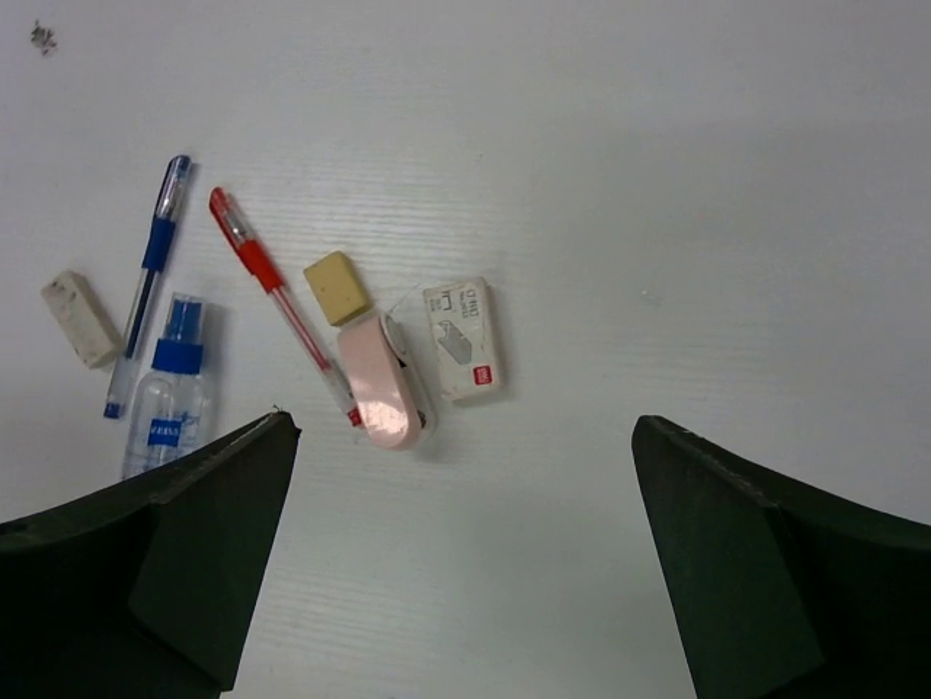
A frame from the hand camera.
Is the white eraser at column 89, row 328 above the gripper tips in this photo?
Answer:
yes
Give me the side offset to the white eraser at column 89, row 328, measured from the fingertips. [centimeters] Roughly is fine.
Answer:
left: 20 cm
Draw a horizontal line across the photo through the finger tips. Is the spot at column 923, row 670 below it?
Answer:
yes
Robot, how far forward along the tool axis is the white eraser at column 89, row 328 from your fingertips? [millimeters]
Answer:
127 mm
